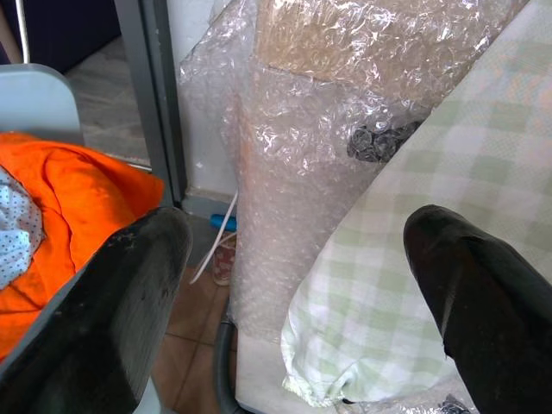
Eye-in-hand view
What is the distance between the camera and pixel (226, 121)?
(1) 4.9 centimeters (2) 23.7 centimeters (3) 10.8 centimeters (4) 51.9 centimeters
Answer: 2
For the log: distance between pixel (539, 19) and pixel (279, 64)?
(1) 10.9 centimeters (2) 52.9 centimeters (3) 18.4 centimeters (4) 31.2 centimeters
Answer: 1
For this image, is pixel (520, 209) less than 30 centimeters away from the camera?
(1) Yes (2) No
Answer: 1
Could you estimate how far pixel (539, 19) is from the camera?
(1) 12.7 centimeters (2) 3.0 centimeters (3) 6.2 centimeters (4) 1.4 centimeters
Answer: 1
Does pixel (324, 271) fall at a range of less than 10 centimeters from the camera?
(1) Yes (2) No
Answer: 2
Estimate the real-world distance between pixel (324, 271) and pixel (226, 121).
(1) 18.8 centimeters (2) 11.9 centimeters (3) 29.9 centimeters
Answer: 2
Compare the depth of pixel (279, 64) and pixel (474, 132); which is closer to the camera?
(1) pixel (474, 132) (2) pixel (279, 64)
Answer: 1
